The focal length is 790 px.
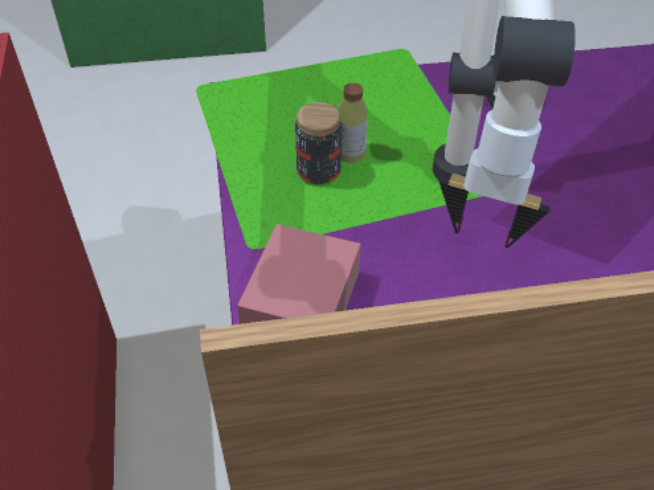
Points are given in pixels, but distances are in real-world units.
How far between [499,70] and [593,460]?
43.4cm

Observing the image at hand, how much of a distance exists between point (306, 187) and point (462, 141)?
0.25 meters

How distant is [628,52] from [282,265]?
860 millimetres

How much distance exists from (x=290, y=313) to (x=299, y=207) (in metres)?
0.25

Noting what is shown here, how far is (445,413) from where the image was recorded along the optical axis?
2.301 ft

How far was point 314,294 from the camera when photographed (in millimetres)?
1023

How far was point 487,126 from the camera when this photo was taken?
744 mm

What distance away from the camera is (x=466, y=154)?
1205mm

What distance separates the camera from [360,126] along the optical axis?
1221mm

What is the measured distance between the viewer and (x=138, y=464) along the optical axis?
5.759 feet

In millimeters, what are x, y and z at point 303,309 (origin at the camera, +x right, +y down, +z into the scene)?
(-30, 82, 1008)

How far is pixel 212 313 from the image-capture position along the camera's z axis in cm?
202.0

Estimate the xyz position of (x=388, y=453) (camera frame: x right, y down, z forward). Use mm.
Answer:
(58, 197, 744)

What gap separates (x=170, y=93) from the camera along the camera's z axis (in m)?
2.59

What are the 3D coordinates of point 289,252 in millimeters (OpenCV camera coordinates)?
(-51, 10, 1070)

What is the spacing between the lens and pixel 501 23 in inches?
27.59
